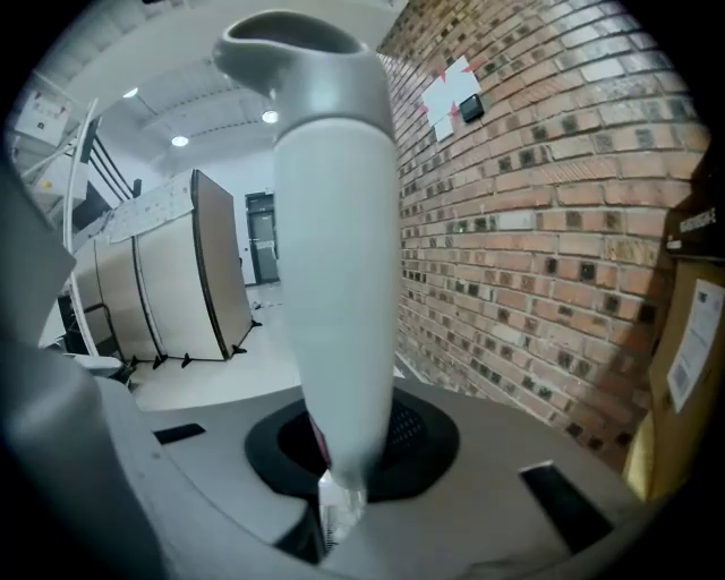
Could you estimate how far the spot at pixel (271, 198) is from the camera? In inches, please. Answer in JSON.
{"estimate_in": 206.8}
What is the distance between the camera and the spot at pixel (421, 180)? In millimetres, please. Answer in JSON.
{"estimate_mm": 729}
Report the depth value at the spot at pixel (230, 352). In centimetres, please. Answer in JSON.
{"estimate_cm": 142.6}
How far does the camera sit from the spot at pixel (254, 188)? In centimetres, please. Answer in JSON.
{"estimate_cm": 490.8}
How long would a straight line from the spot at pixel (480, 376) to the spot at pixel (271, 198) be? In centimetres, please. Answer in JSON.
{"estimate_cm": 683.3}
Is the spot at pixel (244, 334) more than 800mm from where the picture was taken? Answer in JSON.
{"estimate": true}
